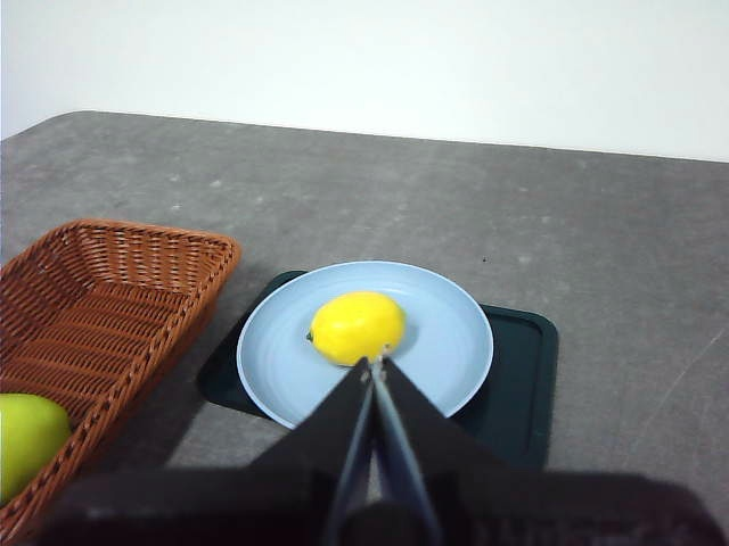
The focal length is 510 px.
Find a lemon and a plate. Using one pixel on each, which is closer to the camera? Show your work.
Lemon: at (355, 325), depth ≈ 37.6 cm
Plate: at (439, 342), depth ≈ 42.0 cm
Compare the depths: 37.6 < 42.0
Closer: lemon
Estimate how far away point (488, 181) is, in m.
0.658
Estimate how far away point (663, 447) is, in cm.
34.8
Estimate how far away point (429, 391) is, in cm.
38.3
